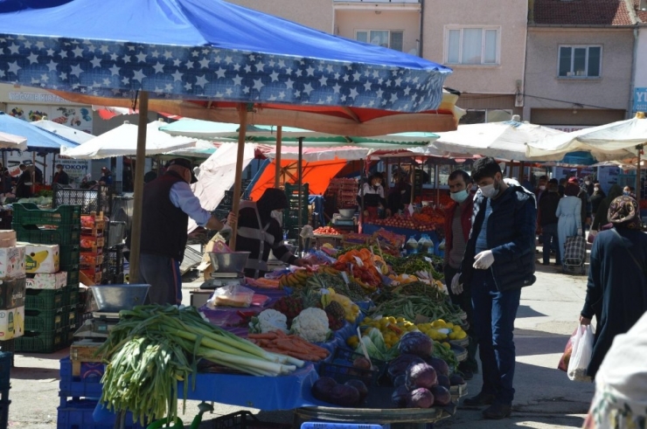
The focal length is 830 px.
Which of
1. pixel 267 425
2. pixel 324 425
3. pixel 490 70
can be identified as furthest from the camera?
pixel 490 70

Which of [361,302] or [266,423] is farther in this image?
[361,302]

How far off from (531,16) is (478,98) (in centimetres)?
411

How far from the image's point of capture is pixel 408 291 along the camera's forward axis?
8.02m

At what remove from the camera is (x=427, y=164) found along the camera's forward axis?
98.8 feet

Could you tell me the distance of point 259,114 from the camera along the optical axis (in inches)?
347

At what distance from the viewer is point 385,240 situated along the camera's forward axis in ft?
43.0

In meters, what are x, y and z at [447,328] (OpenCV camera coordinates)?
(1.01, 0.94, 6.79)

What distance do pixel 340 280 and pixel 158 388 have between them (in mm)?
3494

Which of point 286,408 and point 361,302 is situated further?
point 361,302

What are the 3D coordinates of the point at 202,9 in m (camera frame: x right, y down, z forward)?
(-0.76, -1.28, 5.18)

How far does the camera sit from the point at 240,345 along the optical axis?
15.3ft

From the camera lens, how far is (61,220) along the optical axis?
29.1ft

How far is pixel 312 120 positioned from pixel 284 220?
22.7 ft

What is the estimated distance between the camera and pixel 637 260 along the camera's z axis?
5.77m

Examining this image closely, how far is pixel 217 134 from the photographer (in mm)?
10320

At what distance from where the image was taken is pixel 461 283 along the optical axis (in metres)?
7.14

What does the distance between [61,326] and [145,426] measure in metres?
4.23

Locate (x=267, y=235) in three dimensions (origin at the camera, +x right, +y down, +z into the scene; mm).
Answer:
(-599, 223, 8820)

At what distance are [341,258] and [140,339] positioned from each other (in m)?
4.56

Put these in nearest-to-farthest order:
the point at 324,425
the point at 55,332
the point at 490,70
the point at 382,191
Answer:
the point at 324,425 < the point at 55,332 < the point at 382,191 < the point at 490,70

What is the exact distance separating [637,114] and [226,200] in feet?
30.4

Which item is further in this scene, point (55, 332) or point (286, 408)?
point (55, 332)
